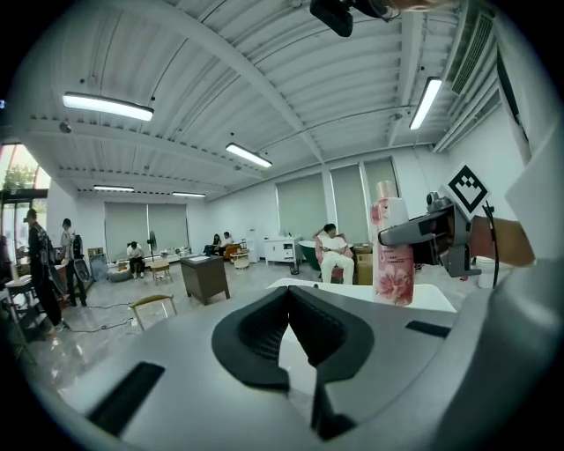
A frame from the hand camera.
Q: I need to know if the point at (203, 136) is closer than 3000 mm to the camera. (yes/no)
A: yes
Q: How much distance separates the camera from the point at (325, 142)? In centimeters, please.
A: I'd estimate 262.6 cm.
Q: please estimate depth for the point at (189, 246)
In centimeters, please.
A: It's 493.1 cm away.
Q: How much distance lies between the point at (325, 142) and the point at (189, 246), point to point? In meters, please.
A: They're about 6.176 m apart.
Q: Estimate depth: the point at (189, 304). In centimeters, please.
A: Looks like 175.9 cm.
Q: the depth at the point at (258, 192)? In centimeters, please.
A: Close to 448.1 cm.
